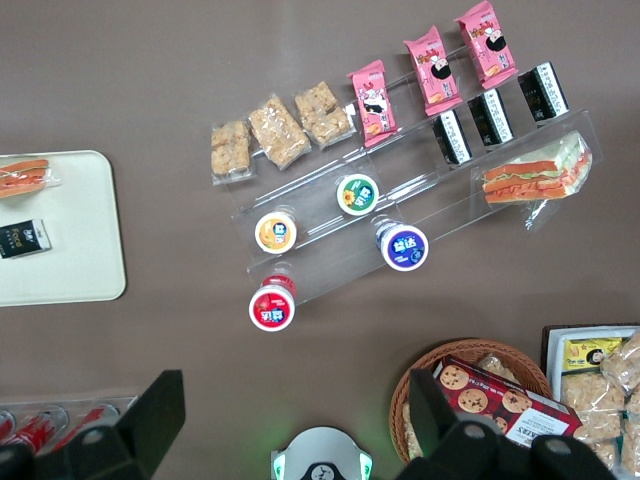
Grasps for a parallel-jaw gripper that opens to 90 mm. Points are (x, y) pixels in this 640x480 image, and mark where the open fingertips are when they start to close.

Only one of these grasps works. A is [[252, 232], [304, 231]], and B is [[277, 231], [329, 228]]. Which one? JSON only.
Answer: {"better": "A", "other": "finger_hits_object"}

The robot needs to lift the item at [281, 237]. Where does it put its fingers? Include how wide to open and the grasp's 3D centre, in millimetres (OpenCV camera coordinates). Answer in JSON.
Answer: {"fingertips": [[258, 212], [297, 250]], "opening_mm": 76, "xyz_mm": [-66, -13, 546]}

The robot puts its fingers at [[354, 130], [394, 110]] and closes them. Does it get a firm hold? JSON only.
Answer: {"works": true}

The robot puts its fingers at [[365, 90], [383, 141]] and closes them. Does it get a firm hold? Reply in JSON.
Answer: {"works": false, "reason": "too_narrow"}

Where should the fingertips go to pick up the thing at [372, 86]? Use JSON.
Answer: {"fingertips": [[351, 113], [391, 102]]}

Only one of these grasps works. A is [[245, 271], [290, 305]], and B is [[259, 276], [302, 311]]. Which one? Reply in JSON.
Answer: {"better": "B", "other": "finger_hits_object"}

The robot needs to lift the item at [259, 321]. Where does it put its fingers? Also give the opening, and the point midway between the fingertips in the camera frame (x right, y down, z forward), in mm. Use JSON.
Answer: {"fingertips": [[247, 291], [302, 313]], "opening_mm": 75, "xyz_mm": [-63, 80, 495]}

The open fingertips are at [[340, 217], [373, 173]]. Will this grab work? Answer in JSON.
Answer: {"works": true}

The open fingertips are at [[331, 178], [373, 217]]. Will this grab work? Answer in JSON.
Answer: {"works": false, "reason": "blocked"}

